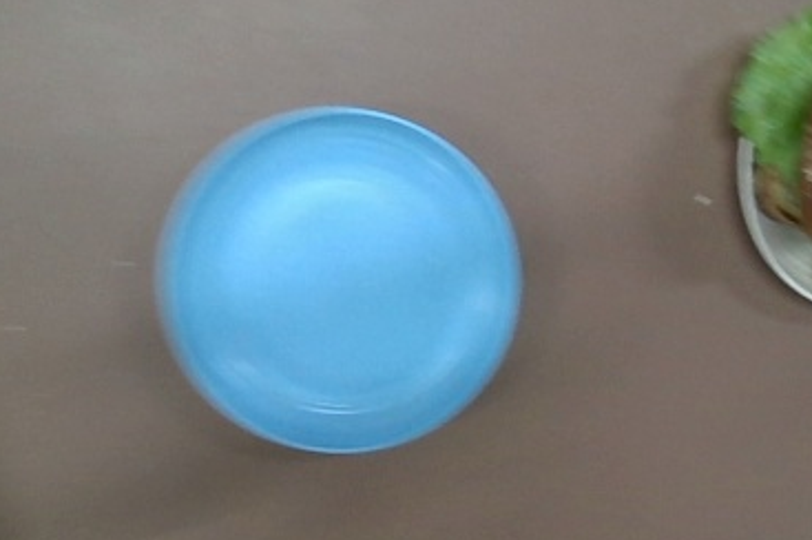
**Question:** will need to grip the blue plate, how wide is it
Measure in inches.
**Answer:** about 8.0 in

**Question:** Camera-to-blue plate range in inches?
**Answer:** about 19.8 in

